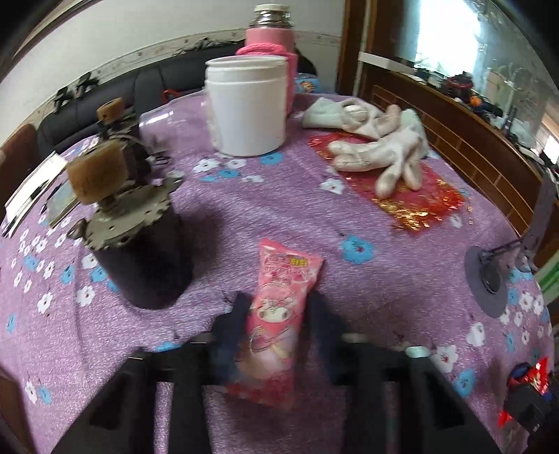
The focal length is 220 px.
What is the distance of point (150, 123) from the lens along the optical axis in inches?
6.78

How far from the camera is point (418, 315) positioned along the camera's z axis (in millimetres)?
116

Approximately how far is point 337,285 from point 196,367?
3.81 inches

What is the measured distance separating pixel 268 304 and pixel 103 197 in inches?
4.00

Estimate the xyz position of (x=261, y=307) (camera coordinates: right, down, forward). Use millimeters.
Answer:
(-8, 34, 105)

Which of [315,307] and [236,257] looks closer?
[315,307]

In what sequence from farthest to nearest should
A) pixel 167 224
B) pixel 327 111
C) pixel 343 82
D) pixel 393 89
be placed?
pixel 343 82, pixel 393 89, pixel 327 111, pixel 167 224

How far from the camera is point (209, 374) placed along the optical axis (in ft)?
0.212

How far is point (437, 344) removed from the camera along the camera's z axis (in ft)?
0.343

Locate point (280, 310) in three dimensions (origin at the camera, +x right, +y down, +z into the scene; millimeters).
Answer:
(2, 35, 105)

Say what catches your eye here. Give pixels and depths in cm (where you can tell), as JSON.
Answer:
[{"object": "pink flask", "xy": [272, 38]}, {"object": "white tub", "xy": [246, 108], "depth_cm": 17.1}, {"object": "purple flowered tablecloth", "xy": [244, 210], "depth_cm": 14.5}, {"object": "long pink snack packet", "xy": [279, 314], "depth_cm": 10.3}, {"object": "cork-topped lid", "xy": [128, 216], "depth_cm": 8.7}]

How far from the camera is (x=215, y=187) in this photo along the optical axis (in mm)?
156

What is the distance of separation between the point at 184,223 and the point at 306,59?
1.386m

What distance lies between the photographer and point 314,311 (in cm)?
9.9

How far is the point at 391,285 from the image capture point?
123 mm

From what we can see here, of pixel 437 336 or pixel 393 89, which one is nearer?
pixel 437 336

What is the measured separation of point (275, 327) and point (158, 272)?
0.068 metres

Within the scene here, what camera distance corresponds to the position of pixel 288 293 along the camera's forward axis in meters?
0.109
